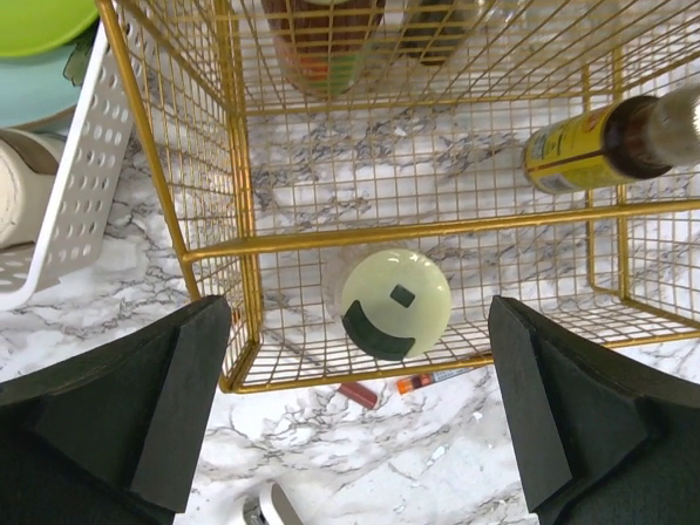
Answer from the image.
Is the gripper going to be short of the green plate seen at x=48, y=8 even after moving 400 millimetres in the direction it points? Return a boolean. False
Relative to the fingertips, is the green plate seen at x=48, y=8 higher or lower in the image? Higher
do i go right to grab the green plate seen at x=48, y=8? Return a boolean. False
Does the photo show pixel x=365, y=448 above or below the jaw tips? Below
